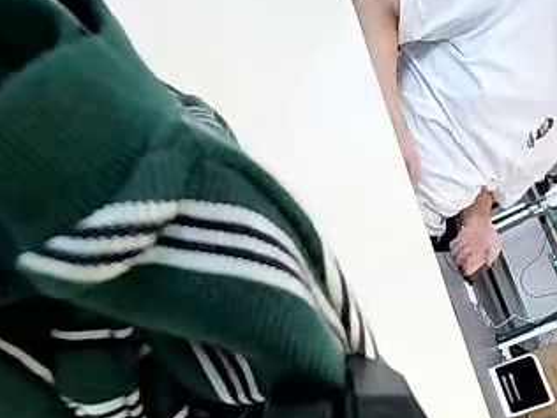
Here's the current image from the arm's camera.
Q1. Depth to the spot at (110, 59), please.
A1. Maybe 2.9 inches.

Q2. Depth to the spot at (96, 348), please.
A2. Maybe 3.8 inches.

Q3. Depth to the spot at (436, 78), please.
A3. Maybe 39.2 inches.

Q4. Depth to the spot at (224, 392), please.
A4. Maybe 3.4 inches.

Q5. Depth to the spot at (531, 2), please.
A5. Maybe 38.0 inches.

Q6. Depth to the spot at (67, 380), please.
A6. Maybe 3.9 inches.

